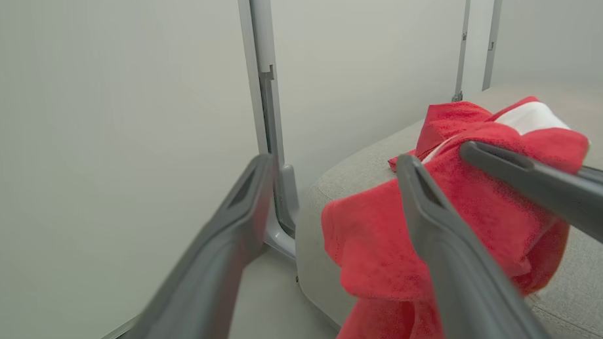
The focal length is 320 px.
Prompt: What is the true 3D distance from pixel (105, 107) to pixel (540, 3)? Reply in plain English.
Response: distance from pixel (105, 107) to pixel (540, 3) is roughly 132.3cm

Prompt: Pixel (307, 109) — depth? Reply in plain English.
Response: Relative to the camera, pixel (307, 109) sits at a depth of 85.0cm.

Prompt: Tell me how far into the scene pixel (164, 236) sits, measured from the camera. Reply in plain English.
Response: The distance from the camera to pixel (164, 236) comes out to 69.4cm.

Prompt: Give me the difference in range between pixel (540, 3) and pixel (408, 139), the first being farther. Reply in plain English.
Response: The difference in camera distance, pixel (540, 3) minus pixel (408, 139), is 32.4cm.

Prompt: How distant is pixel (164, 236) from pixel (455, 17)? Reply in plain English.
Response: The Euclidean distance from pixel (455, 17) to pixel (164, 236) measures 129.7cm.

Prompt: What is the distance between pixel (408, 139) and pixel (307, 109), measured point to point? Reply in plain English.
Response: Pixel (408, 139) and pixel (307, 109) sit about 30.3cm from each other.

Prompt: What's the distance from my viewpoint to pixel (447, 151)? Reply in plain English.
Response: From the viewpoint of this photo, pixel (447, 151) is 15.1cm away.

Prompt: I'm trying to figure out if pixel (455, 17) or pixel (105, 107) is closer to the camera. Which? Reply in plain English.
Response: Of the two, pixel (455, 17) and pixel (105, 107), the one nearest the camera is pixel (105, 107).

